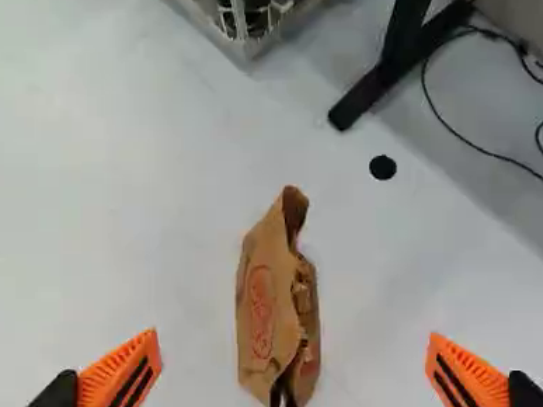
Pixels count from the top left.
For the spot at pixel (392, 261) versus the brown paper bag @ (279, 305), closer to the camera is the brown paper bag @ (279, 305).
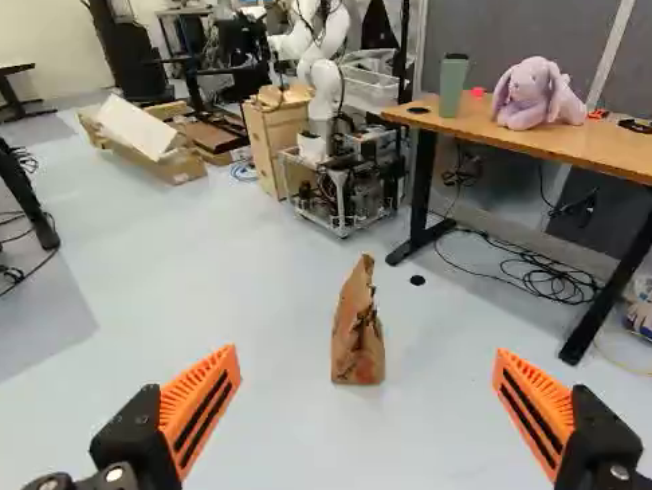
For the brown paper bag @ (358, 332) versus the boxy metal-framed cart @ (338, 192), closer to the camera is the brown paper bag.
